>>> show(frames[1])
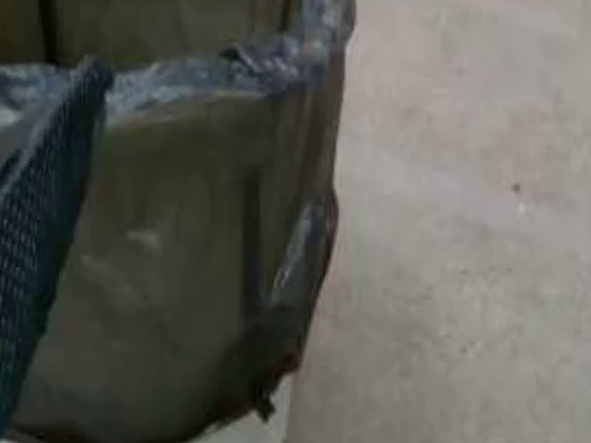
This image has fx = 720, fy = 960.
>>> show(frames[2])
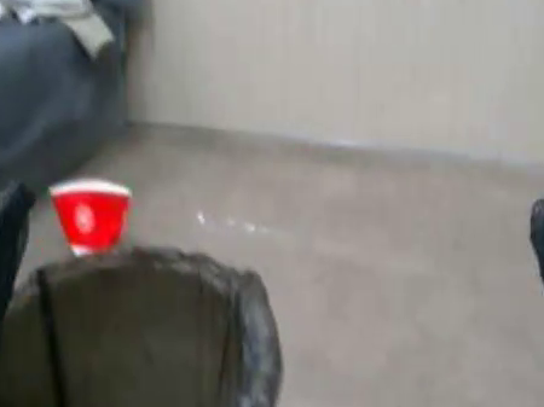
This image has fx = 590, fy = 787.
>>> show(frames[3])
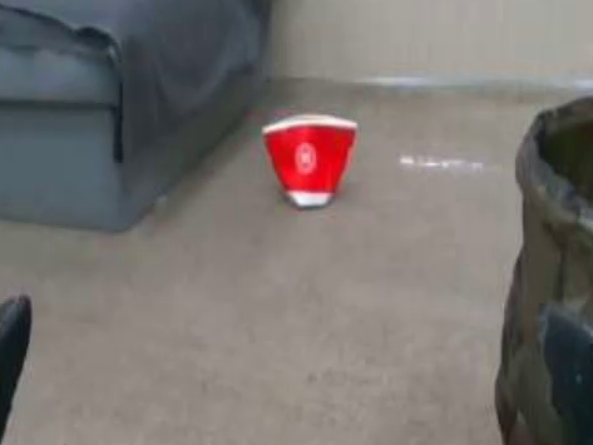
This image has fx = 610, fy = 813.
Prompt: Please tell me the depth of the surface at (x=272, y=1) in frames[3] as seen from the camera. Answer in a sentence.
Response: I'd estimate 158.3 centimetres.

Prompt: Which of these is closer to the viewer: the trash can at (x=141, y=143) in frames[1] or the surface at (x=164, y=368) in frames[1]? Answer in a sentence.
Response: The trash can at (x=141, y=143) in frames[1] is the nearer one.

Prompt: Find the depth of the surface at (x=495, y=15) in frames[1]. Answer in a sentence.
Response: That's 98.4 centimetres.

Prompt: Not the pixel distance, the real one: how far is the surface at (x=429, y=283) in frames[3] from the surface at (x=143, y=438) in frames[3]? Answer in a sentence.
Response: I get 43.1 centimetres.

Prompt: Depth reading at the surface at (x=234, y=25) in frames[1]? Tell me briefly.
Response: About 49.8 centimetres.

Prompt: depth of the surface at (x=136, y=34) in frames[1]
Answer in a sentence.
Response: The surface at (x=136, y=34) in frames[1] sits about 52.3 centimetres away.

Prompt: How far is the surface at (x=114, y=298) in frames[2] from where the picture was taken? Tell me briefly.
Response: About 55.9 centimetres from the camera.

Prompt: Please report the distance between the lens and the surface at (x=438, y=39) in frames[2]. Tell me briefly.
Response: About 143.9 centimetres from the camera.

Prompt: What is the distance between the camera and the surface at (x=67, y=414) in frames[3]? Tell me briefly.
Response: Close to 59.9 centimetres.

